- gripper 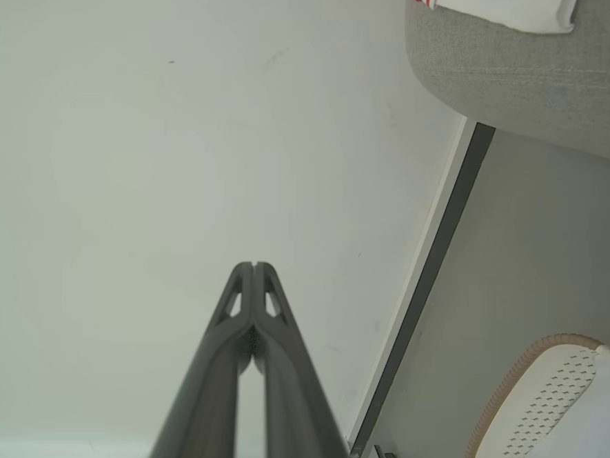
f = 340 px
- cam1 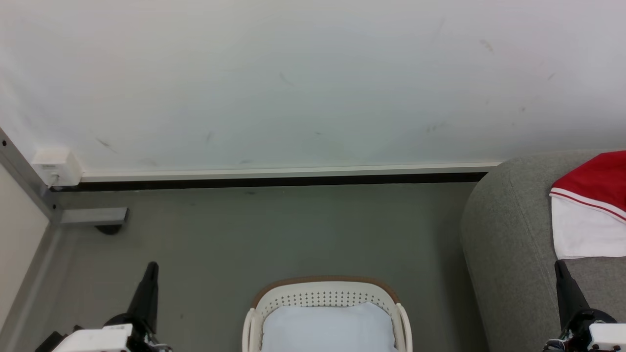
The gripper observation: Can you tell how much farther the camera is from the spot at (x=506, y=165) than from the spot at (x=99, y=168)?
94 millimeters
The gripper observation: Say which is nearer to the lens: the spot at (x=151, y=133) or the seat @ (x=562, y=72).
The seat @ (x=562, y=72)
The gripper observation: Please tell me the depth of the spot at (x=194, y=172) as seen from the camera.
609 millimeters
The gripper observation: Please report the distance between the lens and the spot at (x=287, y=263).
733 millimeters
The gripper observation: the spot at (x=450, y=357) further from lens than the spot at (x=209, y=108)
Yep
